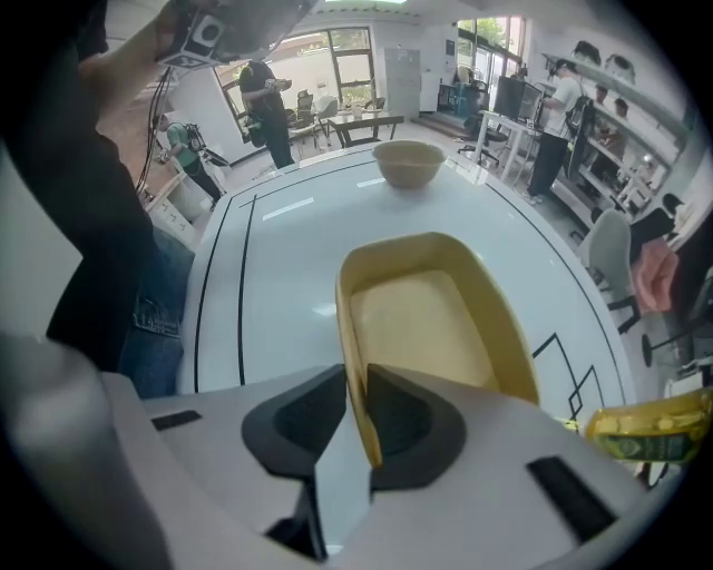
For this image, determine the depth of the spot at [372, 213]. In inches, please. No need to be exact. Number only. 9
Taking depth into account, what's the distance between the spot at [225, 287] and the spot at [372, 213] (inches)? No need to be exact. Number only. 9
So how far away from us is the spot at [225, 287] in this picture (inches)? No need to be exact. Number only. 8
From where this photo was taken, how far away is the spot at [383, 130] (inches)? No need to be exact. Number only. 109
